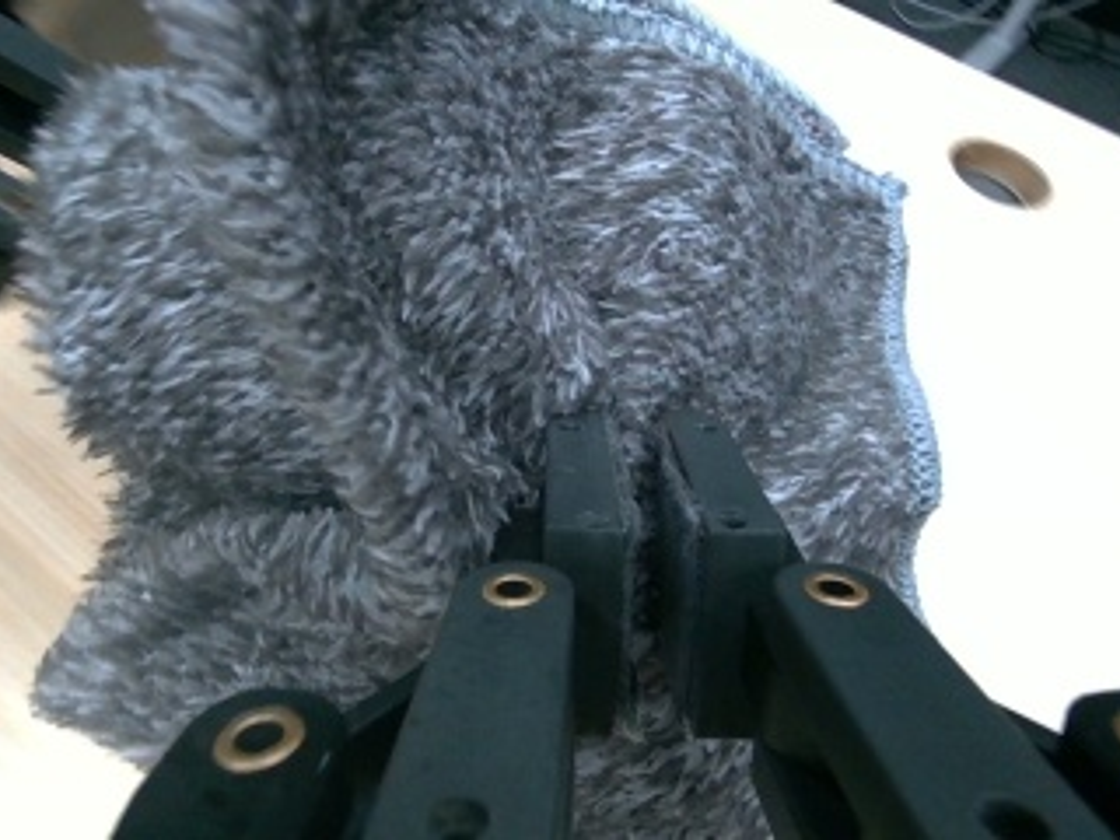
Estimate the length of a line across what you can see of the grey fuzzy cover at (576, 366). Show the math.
Physical span ≈ 14.2 cm
Endpoints: (57, 384), (904, 356)
Apparent span = √((904 − 57)² + (384 − 356)²) = 847 px
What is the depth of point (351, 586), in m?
0.091
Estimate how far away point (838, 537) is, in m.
0.121
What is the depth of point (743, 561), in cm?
7.8
